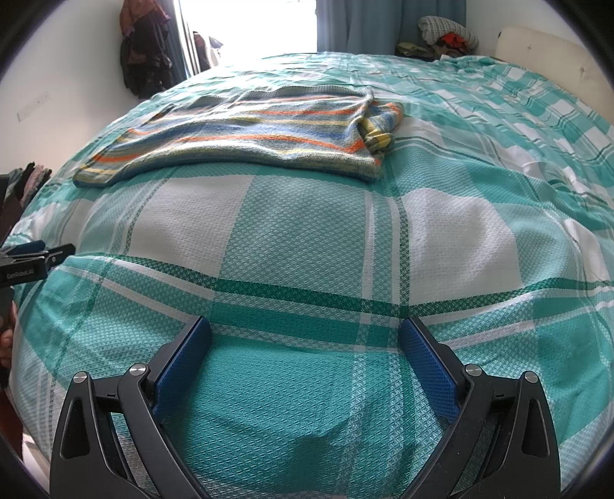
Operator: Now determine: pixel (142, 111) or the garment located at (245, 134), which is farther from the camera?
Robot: Farther: pixel (142, 111)
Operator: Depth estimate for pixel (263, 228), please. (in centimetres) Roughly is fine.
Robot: The camera is 13 cm from pixel (263, 228).
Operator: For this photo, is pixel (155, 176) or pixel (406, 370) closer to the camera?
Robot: It's pixel (406, 370).
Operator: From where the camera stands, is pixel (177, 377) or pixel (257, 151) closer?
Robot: Pretty sure it's pixel (177, 377).
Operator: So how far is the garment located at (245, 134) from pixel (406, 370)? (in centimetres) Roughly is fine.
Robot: It comes to 22 cm.
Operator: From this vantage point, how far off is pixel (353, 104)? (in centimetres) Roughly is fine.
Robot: Roughly 23 cm.
